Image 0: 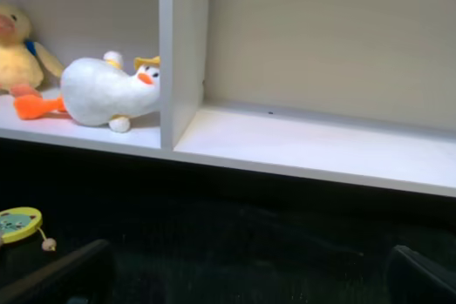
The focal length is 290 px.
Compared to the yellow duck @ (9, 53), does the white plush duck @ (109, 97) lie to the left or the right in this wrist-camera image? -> right
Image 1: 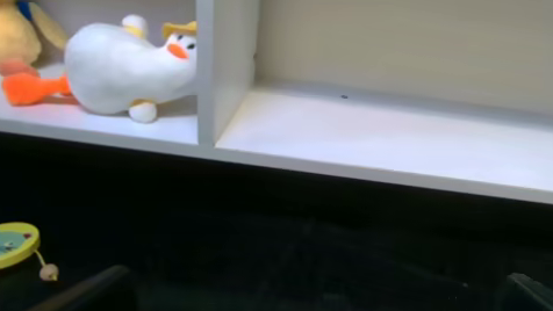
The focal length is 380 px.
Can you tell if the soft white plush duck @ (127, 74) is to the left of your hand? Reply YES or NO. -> YES.
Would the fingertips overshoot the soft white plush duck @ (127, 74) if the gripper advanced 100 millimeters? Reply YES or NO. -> NO.
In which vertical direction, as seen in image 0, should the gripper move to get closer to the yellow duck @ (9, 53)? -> up
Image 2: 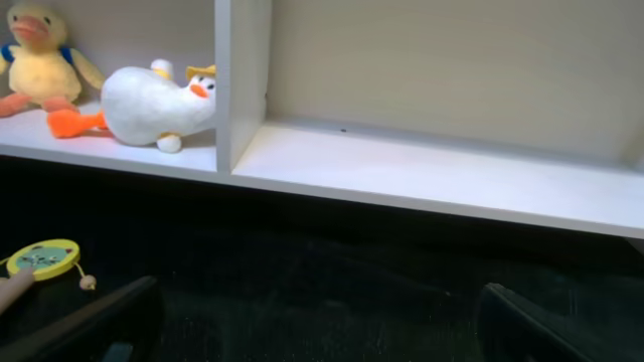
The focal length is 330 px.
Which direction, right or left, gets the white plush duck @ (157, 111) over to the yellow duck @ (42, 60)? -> left
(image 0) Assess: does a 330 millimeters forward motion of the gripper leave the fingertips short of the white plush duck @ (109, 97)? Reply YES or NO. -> NO.
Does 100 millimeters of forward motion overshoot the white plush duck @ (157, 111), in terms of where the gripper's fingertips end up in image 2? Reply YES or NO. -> NO.
